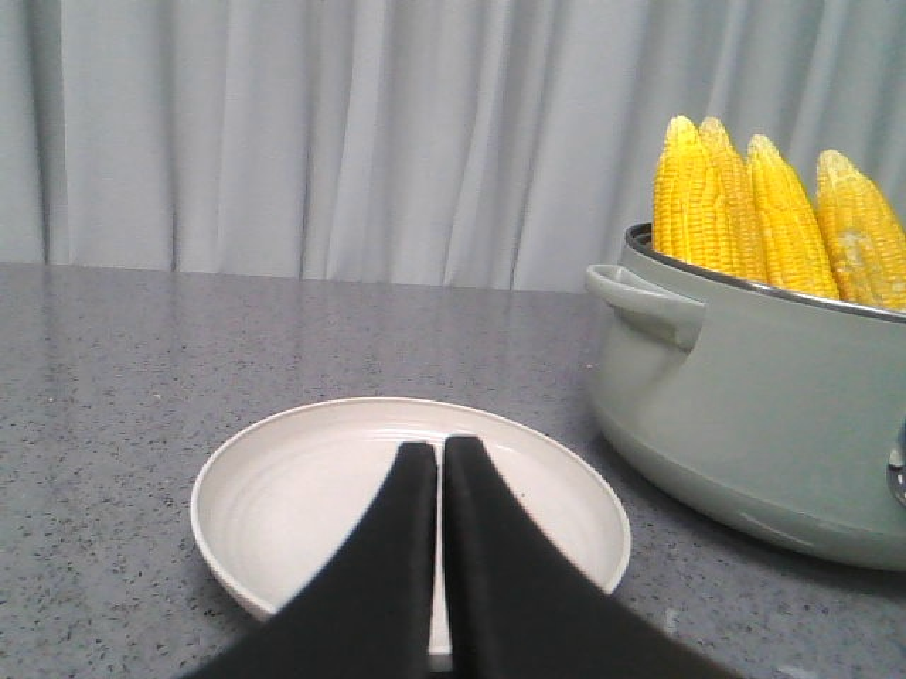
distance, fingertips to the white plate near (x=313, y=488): 25 cm
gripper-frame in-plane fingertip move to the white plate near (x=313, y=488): left: 6 cm, then down: 14 cm
